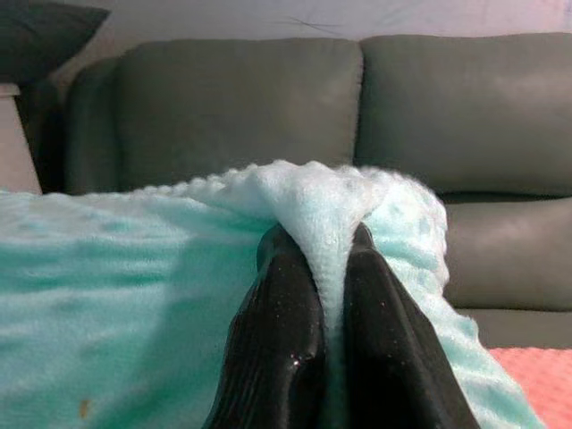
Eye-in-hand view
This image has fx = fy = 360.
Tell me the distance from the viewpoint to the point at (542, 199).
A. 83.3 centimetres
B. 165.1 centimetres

A

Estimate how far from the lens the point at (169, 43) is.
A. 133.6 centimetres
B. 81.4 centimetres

B

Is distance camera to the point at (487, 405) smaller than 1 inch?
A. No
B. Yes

A

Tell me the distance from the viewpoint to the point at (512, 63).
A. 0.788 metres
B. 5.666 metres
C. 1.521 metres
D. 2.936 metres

A

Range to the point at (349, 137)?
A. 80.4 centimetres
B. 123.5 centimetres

A

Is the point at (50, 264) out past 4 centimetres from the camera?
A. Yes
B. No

A

